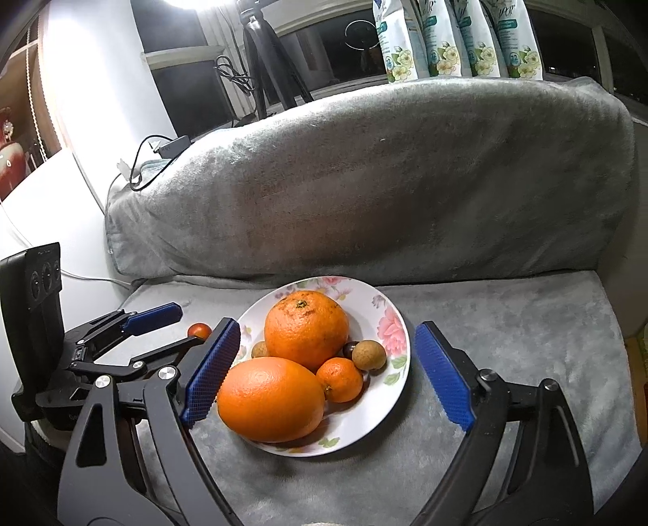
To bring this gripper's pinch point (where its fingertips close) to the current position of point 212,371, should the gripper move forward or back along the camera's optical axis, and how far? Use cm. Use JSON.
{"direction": "back", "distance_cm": 5.0}

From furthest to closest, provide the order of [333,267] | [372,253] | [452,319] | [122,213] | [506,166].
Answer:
[122,213] > [333,267] > [372,253] > [452,319] > [506,166]

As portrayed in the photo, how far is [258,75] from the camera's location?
0.899 ft

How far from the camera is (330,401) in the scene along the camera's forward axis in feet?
0.550

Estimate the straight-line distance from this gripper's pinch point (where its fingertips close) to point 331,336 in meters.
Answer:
0.067

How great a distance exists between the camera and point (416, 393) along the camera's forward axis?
167mm

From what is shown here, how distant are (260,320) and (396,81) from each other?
0.360 metres

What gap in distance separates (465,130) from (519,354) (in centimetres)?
18.7

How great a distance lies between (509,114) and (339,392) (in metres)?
0.244

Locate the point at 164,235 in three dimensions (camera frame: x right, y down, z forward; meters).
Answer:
(-0.245, -0.030, 0.322)

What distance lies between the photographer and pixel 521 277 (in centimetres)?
20.2

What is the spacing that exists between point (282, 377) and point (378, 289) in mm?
157

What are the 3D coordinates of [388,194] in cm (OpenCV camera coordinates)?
(5.2, -5.1, 19.8)

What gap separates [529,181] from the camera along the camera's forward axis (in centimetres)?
14.8

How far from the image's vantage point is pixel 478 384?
0.064 m

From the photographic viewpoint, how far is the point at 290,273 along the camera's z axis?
0.296 metres

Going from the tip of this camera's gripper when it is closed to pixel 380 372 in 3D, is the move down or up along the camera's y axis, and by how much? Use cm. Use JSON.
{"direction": "down", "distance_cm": 5.5}

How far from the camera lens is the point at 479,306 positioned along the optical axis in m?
0.203

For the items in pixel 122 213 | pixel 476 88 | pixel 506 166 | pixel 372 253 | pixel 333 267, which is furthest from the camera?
pixel 122 213

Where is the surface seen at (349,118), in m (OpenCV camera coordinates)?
(0.018, -0.104, 0.169)

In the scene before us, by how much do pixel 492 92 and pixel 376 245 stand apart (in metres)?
0.177

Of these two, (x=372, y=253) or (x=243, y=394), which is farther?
(x=372, y=253)

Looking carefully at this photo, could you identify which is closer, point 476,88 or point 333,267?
point 476,88

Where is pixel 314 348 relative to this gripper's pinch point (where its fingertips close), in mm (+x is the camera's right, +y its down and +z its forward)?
(-10, 35, 53)

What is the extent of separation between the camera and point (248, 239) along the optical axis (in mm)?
266

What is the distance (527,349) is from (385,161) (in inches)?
7.95
